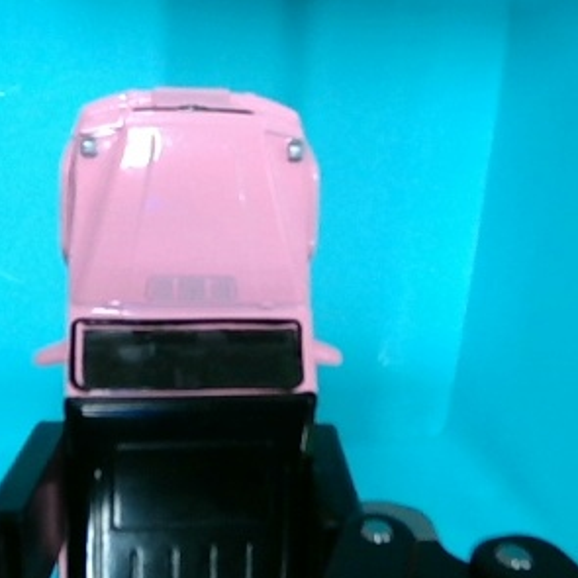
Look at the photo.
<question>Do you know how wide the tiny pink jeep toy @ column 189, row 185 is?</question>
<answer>Approx. 5.1 cm</answer>
